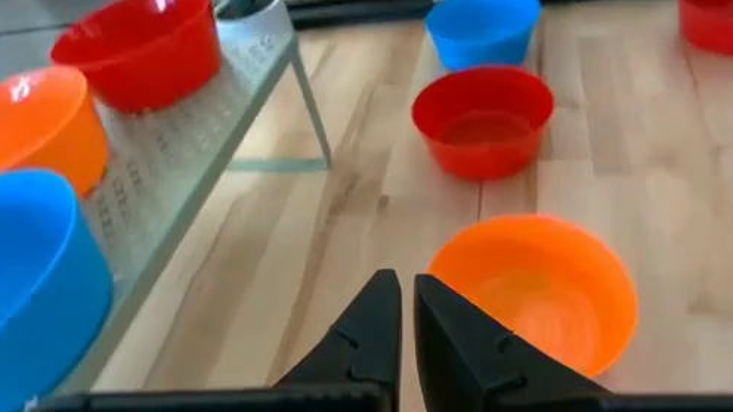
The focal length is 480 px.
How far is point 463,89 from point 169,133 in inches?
10.72

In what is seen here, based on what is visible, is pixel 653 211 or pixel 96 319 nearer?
pixel 96 319

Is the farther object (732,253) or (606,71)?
(606,71)

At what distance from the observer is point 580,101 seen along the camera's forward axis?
0.458m

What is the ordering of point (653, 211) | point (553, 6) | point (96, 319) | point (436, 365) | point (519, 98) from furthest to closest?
point (553, 6) > point (519, 98) > point (653, 211) > point (96, 319) > point (436, 365)

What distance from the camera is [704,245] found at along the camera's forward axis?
0.326 meters

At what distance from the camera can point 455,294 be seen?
3.61 inches

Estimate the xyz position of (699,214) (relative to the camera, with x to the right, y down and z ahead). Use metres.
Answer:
(0.242, 0.006, 0.344)

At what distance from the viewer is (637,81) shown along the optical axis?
0.461 meters

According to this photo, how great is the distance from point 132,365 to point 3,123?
0.628ft

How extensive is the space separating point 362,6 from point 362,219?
0.393 metres

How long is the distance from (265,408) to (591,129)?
1.489 feet

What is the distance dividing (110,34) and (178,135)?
137mm

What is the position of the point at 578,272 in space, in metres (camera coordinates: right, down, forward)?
(0.138, 0.043, 0.311)

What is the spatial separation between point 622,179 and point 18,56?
4.211 meters

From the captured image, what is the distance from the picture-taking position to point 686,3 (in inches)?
18.17

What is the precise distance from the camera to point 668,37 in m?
0.500

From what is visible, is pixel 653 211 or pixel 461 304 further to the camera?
pixel 653 211

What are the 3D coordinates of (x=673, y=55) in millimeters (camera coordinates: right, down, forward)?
(307, -151, 476)

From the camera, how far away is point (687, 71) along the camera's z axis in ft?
1.494

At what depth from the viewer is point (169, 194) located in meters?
0.267

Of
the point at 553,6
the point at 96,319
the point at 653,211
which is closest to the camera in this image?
the point at 96,319

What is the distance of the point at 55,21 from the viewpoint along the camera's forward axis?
3.761m
